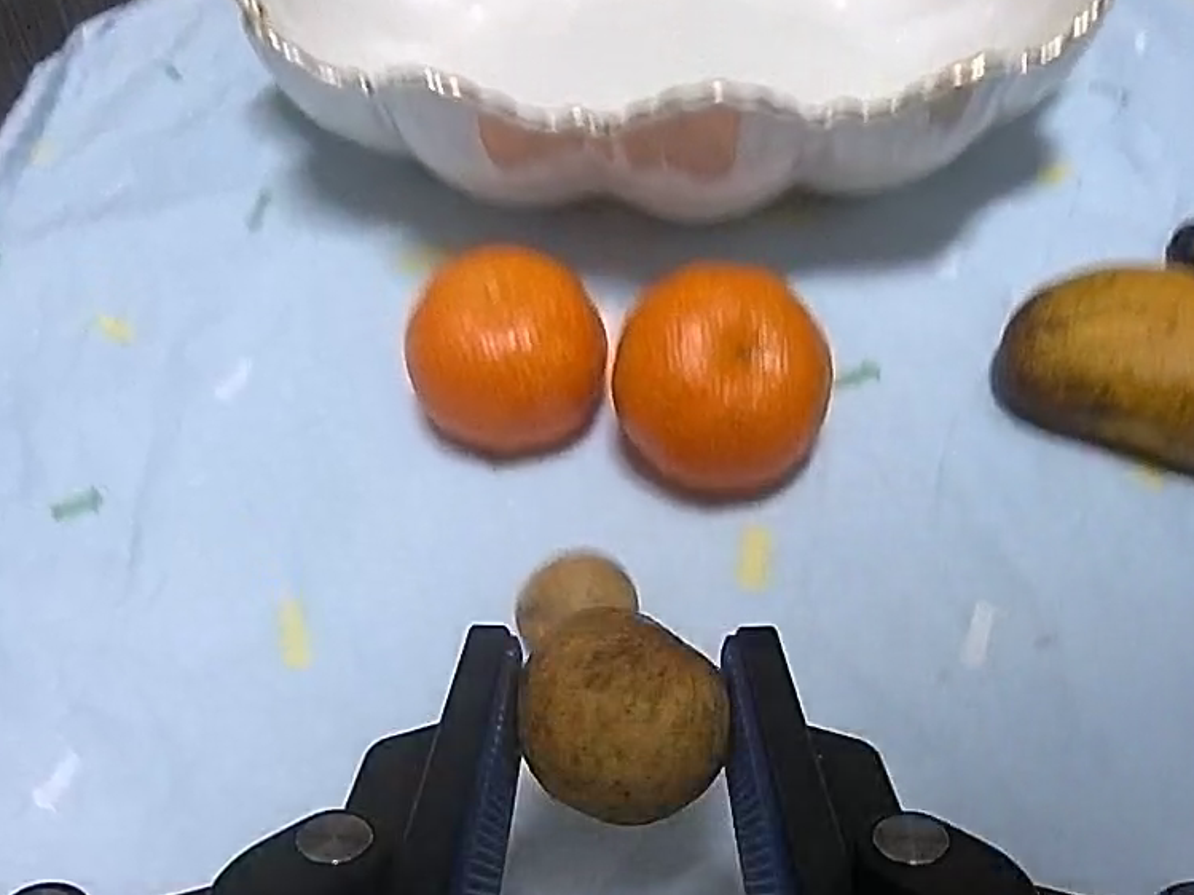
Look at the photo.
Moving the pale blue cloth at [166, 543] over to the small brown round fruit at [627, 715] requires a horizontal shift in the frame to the right.
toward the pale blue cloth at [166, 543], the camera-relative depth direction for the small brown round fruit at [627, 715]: farther
